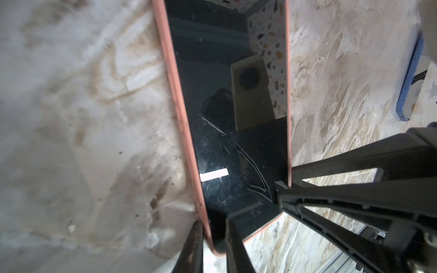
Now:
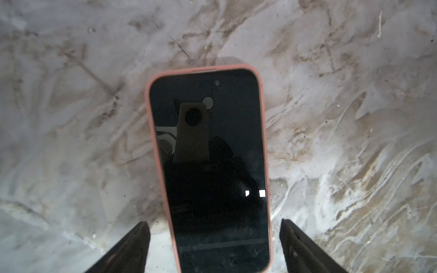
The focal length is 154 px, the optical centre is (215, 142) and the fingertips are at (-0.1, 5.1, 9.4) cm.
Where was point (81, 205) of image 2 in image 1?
[37, 180]
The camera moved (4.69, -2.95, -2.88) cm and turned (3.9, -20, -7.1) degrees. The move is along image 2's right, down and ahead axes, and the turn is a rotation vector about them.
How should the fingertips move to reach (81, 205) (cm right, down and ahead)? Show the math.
Match in image 1: (37, 180)
Lens distortion: small
Corrected for the turn = (37, 180) rotated by (-3.9, 20, 7.1) degrees = (125, 166)
Parallax in x = 125 - 81 = 44 px
Pixels from centre = 125 - 215 = -90 px
Depth = (focal length * move right - pixels from centre * move ahead) / parallax = (154 * 4.69 - (-90) * (-2.88)) / 44 = (722.26 - 259.2) / 44 = 463.06 / 44 = 10.5 cm
Right of the camera: about -9.1 cm
Down from the camera: about 4.0 cm
Offset = (right, down, depth) - fingertips = (-9.1, 4.0, 10.5) - (-0.1, 5.1, 9.4) = (-9.0, -1.1, 1.1) cm
Between the fingers? no
